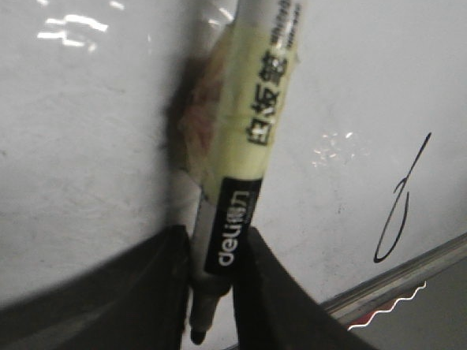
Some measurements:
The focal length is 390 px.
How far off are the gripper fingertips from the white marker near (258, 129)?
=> 4.9 centimetres
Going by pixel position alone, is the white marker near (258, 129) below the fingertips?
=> no
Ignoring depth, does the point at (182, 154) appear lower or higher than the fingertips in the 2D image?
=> higher
